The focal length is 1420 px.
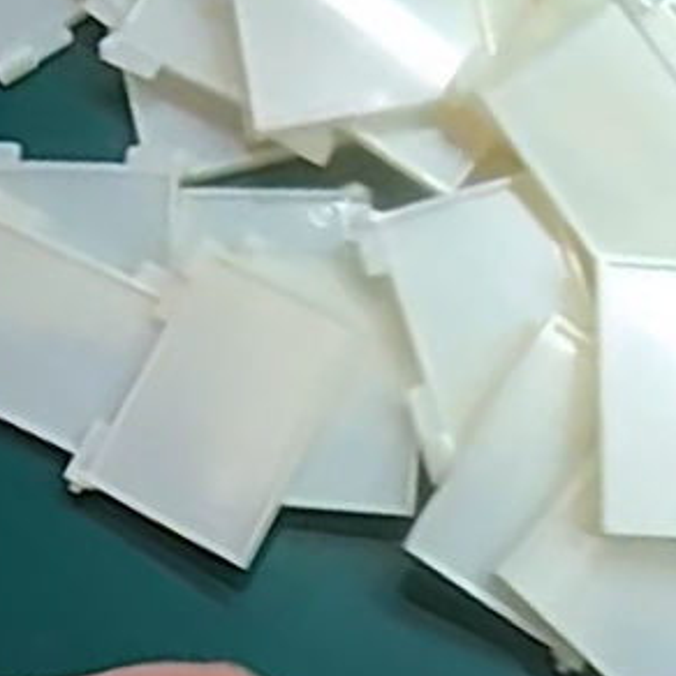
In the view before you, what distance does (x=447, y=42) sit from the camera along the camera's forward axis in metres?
0.352

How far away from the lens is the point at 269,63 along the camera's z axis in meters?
0.353

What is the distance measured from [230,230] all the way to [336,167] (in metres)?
0.034

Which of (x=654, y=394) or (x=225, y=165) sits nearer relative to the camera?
(x=654, y=394)

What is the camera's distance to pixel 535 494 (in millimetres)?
324

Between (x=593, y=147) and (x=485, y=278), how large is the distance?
41 millimetres

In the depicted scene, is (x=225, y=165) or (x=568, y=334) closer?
(x=568, y=334)

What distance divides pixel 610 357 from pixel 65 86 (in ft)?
0.533

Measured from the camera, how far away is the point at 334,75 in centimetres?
35.2

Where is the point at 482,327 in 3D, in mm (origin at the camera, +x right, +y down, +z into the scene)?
(34, -3, 332)

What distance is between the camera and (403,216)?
0.339m

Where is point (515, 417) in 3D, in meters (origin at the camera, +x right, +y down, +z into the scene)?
(0.040, 0.018, 0.327)

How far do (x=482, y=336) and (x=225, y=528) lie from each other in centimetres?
7.4

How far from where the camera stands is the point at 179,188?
365mm

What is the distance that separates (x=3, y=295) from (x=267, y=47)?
90mm

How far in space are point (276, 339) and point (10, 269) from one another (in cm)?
7.0

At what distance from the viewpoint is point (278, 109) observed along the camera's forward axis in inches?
13.84

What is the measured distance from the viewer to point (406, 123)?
354mm

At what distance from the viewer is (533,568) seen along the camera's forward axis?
32.2 centimetres

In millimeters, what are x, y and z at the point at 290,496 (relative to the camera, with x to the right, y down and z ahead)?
(-11, 37, 335)
